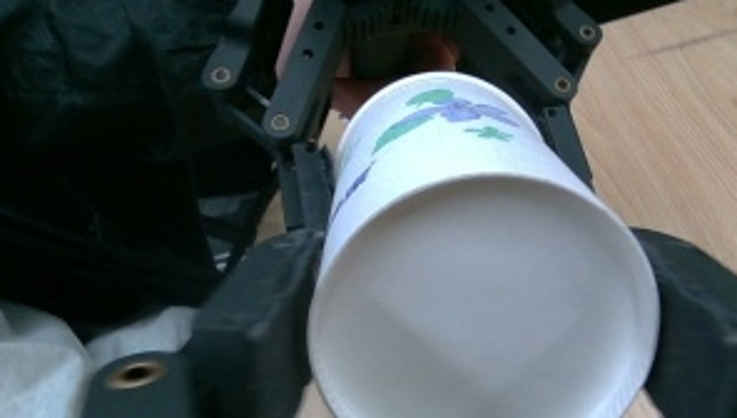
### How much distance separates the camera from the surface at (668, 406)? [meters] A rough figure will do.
~0.08 meters

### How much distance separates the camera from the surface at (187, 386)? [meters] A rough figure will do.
~0.07 meters

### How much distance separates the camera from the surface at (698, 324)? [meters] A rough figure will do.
~0.07 meters

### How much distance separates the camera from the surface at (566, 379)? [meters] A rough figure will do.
~0.08 meters

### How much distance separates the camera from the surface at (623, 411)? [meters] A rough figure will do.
~0.08 meters

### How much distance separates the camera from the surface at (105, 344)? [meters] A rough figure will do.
~0.37 meters

